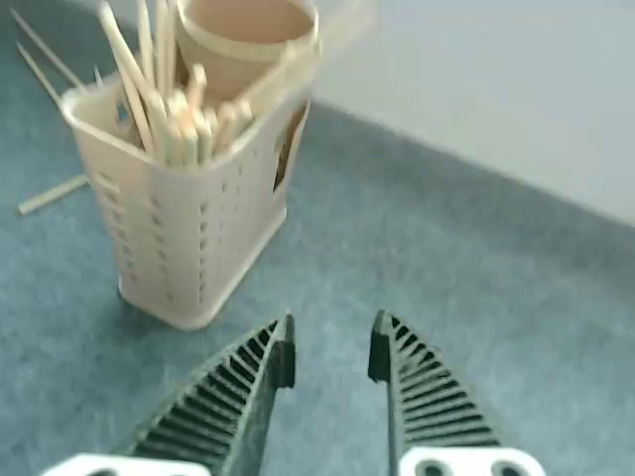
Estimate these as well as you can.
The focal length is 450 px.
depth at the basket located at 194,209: 9 inches
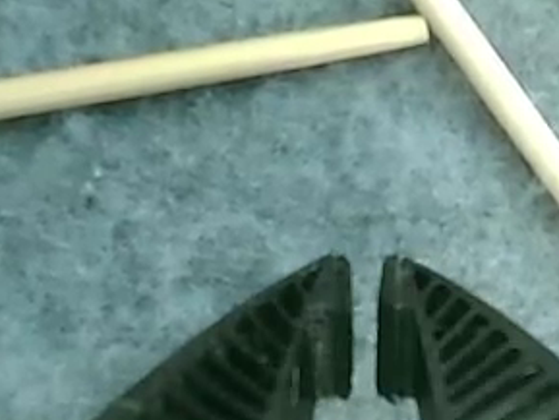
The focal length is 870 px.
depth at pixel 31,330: 5 inches
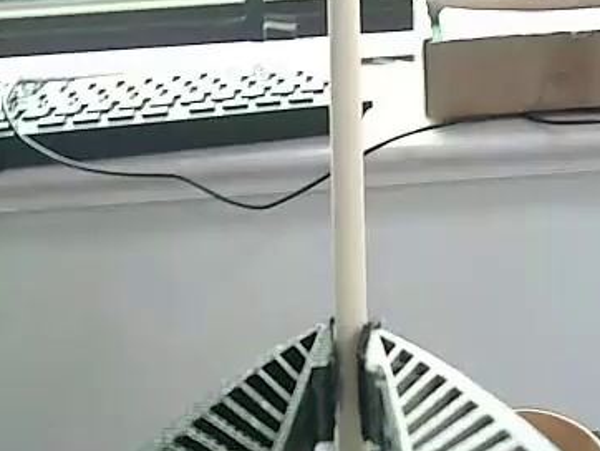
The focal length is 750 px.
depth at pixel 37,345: 22 inches
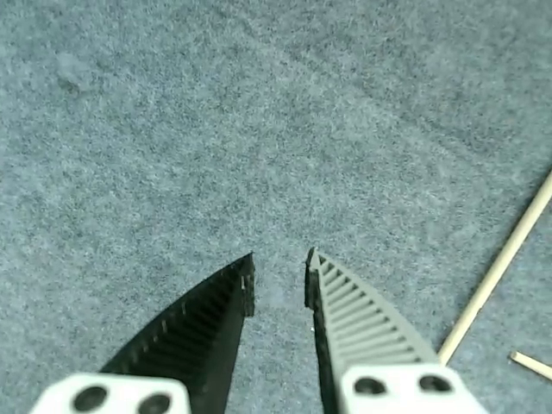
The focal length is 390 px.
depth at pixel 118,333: 9 inches
